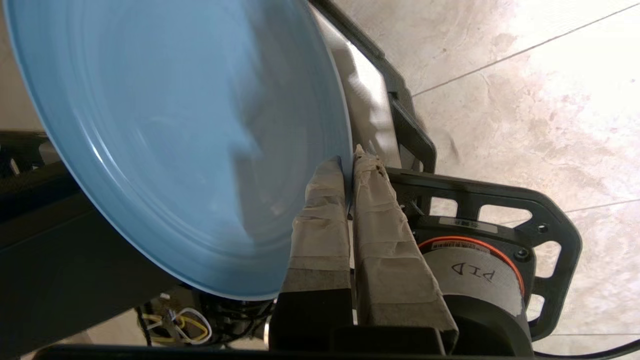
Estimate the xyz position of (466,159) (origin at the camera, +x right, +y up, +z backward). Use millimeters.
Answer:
(301, 45, -671)

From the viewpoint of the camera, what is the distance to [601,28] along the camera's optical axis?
0.501 meters

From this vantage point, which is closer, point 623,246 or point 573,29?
point 573,29

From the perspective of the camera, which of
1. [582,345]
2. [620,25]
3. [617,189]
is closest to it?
[620,25]

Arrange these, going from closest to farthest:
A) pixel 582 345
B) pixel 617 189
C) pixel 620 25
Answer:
pixel 620 25
pixel 617 189
pixel 582 345

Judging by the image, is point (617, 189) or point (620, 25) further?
point (617, 189)

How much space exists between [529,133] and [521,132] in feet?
0.044

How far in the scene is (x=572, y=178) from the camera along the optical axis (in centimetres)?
60.8

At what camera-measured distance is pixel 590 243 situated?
0.651m

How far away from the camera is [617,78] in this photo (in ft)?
1.704

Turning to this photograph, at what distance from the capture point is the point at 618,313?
0.691 meters

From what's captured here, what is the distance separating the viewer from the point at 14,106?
1.245m

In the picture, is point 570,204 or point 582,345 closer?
point 570,204

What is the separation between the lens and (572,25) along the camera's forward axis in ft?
1.682

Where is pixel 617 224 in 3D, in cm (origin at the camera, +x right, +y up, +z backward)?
(56.7, -8.2, -61.3)

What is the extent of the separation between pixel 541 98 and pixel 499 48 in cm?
11.8

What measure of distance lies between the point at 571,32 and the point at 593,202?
319 millimetres

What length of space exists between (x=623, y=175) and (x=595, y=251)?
0.171 meters

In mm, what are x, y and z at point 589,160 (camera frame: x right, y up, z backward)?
(489, 38, -584)

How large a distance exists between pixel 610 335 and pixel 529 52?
66.6 centimetres

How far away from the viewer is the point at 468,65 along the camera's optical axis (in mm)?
594

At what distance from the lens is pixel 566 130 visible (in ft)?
1.895

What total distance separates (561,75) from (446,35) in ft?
0.671
